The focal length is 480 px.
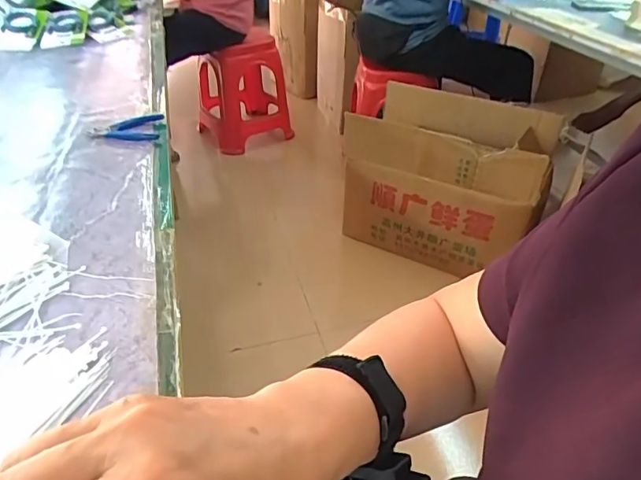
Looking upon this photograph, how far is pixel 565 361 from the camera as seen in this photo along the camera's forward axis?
217 millimetres

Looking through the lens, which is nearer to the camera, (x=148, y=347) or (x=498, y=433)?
(x=498, y=433)

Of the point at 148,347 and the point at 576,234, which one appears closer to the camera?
the point at 576,234

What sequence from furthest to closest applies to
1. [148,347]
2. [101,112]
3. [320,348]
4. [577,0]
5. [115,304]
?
[577,0] > [320,348] > [101,112] > [115,304] > [148,347]

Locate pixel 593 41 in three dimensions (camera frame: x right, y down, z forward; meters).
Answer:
(0.668, -0.487, 1.184)

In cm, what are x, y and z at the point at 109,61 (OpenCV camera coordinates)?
(-44.4, -37.6, 101.8)

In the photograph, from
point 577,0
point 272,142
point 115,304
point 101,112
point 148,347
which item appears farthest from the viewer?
point 272,142

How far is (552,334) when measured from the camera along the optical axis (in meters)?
0.23

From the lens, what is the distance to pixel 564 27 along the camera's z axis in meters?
1.43

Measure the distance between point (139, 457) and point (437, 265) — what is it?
1.56 meters

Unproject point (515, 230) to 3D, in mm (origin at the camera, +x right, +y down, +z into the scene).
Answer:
(572, -29, 1419)

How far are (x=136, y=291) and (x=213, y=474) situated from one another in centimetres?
35.8

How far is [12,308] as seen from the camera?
0.46 metres

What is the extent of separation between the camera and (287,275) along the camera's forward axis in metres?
2.02

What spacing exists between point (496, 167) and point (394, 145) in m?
0.30

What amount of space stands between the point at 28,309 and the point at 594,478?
0.47m

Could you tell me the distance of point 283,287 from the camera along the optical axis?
2013mm

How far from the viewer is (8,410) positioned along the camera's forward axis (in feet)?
1.26

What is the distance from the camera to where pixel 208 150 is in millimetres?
2485

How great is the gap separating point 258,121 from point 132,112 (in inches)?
54.19

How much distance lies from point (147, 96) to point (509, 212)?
1.02 m

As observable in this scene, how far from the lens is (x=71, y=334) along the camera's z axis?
1.466 feet
